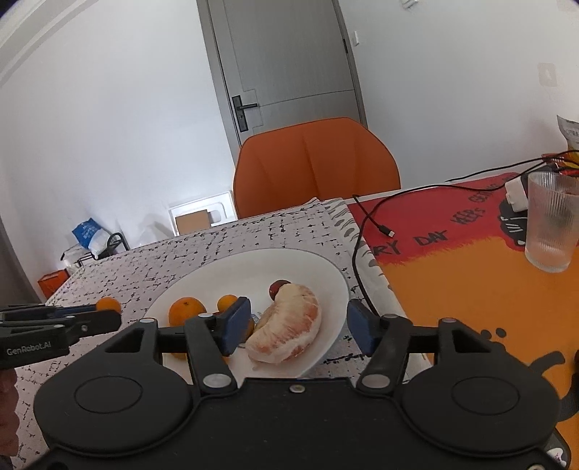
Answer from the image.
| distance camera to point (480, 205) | 39.2 centimeters |
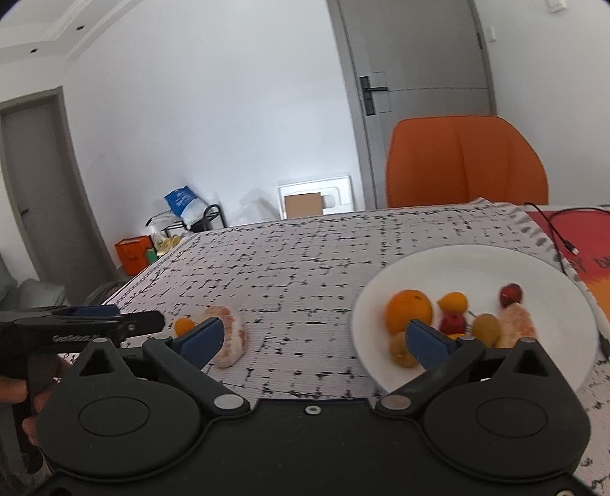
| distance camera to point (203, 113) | 166.0 centimeters |
